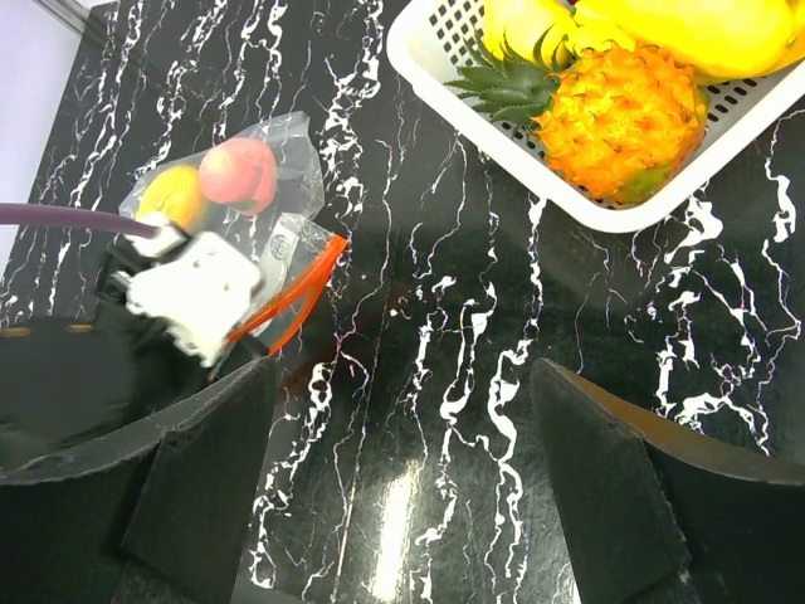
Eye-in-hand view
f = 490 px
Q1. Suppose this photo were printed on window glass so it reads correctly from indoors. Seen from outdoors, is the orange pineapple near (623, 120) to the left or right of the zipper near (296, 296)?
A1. Left

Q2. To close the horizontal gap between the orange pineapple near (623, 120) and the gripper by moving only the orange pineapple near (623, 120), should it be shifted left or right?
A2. Left

